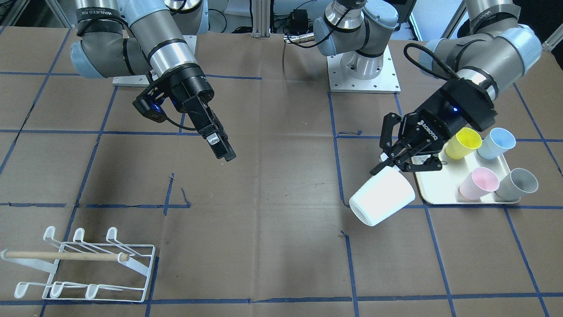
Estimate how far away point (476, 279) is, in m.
0.78
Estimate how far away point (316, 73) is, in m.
1.11
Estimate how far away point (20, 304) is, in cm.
70.2
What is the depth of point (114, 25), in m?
0.62
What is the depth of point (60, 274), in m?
0.74
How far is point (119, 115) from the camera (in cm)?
98.9
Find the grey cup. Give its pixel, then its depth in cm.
(518, 182), 88.2 cm
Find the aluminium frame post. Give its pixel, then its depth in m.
(261, 8), 1.088 m
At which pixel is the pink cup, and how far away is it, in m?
(484, 182), 0.874 m
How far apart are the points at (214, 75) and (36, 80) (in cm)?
59.6
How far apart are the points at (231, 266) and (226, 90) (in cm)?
58.4
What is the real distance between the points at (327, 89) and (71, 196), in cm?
85.2
